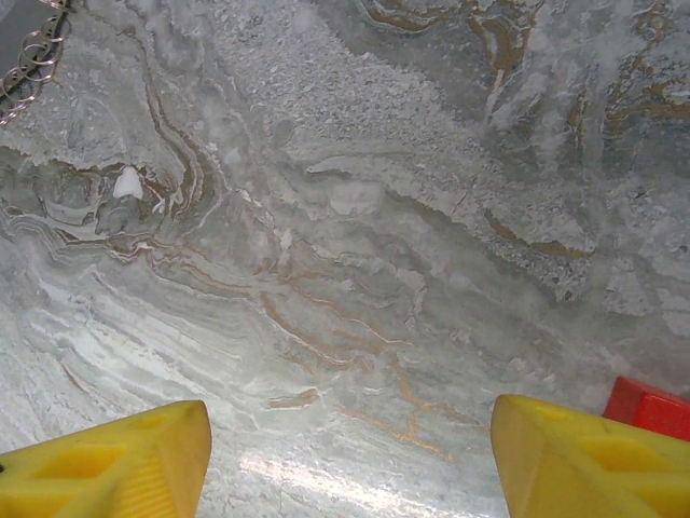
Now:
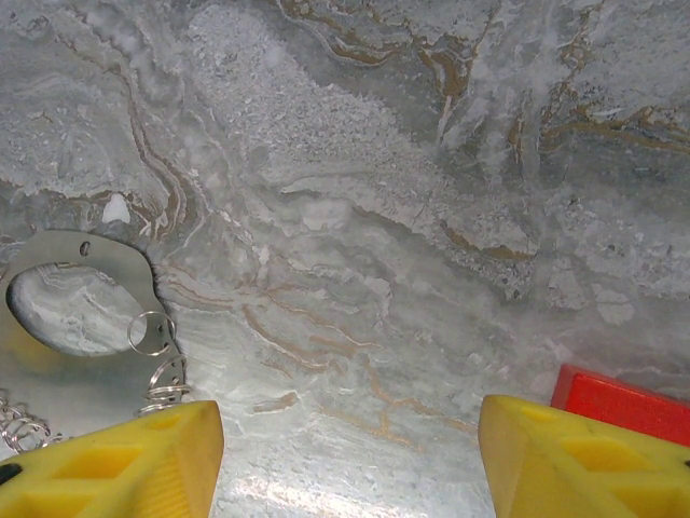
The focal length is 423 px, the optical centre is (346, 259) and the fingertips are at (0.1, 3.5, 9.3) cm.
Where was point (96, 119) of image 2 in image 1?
[109, 85]
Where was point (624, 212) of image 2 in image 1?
out of view
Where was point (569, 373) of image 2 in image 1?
[626, 387]
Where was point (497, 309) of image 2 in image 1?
[545, 311]
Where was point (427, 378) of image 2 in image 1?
[462, 382]
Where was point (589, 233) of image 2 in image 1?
[657, 231]
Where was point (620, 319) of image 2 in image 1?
[687, 330]
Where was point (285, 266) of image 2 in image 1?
[309, 252]
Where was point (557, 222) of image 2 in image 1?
[621, 217]
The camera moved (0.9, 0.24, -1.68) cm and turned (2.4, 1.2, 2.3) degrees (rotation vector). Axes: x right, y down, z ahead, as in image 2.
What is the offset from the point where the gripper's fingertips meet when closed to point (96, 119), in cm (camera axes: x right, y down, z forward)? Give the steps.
In image 1: (109, 85)
Lens distortion: small
Without the rotation = (109, 85) rotated by (-2.4, -1.2, -2.3) degrees = (95, 113)
Shift in y = 113 − 119 = -6 px, too small to triangulate
Estimated depth ≈ 26.0 cm
Right of the camera ≈ -15.6 cm
Down from the camera ≈ -8.7 cm
Offset = (right, down, depth) − fingertips = (-15.6, -8.7, 26.0) − (0.1, 3.5, 9.3) = (-15.7, -12.2, 16.7) cm
Would the fingertips close on that exact spot? no
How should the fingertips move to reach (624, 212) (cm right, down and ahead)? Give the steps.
In image 1: out of view, so can't triangulate
Estimated depth ≈ 16.0 cm
Right of the camera ≈ 10.7 cm
Down from the camera ≈ -1.8 cm
Offset = (right, down, depth) − fingertips = (10.7, -1.8, 16.0) − (0.1, 3.5, 9.3) = (10.6, -5.3, 6.7) cm
Would the fingertips close on that exact spot? no
